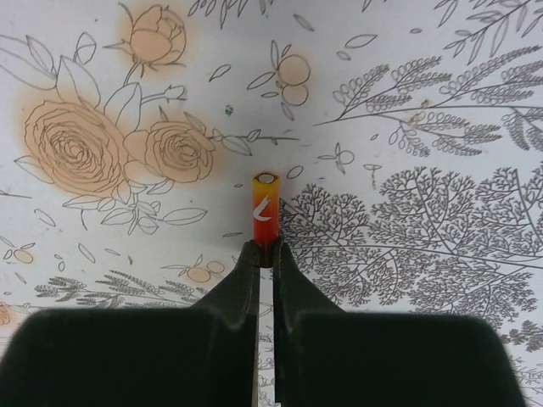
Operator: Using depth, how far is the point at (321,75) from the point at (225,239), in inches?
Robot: 3.2 in
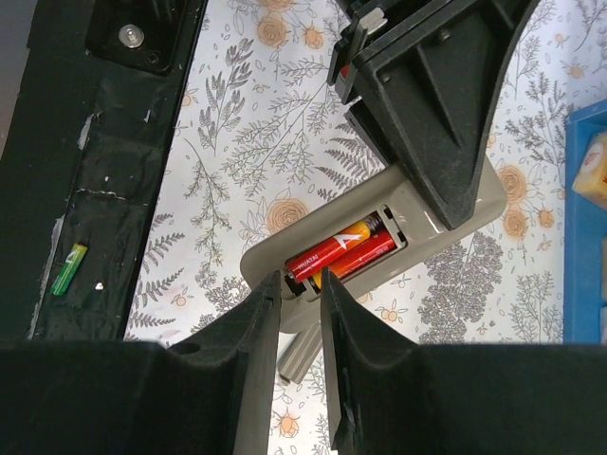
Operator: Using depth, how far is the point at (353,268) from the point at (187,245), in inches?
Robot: 7.4 in
